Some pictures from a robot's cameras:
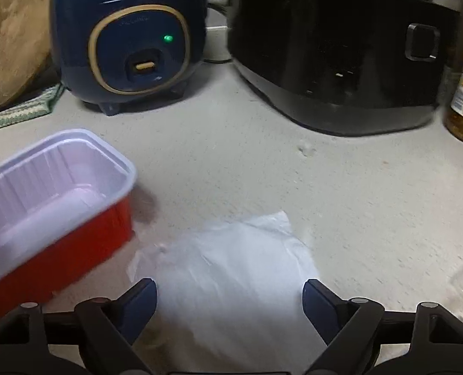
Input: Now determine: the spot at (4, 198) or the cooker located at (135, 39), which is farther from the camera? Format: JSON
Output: {"estimate": "cooker located at (135, 39)"}
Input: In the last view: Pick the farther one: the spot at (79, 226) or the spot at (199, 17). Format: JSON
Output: {"estimate": "spot at (199, 17)"}
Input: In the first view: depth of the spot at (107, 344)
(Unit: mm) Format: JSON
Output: {"estimate_mm": 64}
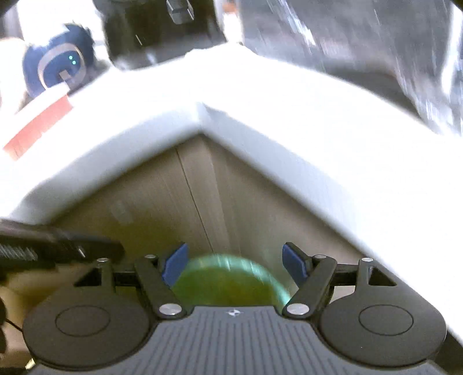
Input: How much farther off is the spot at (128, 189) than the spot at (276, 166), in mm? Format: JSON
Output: {"estimate_mm": 65}
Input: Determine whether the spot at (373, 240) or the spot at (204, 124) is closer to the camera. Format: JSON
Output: {"estimate": "spot at (373, 240)"}
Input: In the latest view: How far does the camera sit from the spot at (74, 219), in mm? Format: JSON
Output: {"estimate_mm": 224}
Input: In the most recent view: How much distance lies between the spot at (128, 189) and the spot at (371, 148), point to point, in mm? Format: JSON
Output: {"estimate_mm": 282}
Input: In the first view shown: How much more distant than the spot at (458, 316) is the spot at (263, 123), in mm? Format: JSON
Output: {"estimate_mm": 203}
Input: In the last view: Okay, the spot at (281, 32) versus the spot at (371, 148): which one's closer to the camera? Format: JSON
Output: {"estimate": "spot at (371, 148)"}
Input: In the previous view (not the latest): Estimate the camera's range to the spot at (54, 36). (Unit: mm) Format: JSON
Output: {"estimate_mm": 327}
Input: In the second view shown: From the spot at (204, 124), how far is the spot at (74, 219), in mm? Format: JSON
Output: {"estimate_mm": 216}
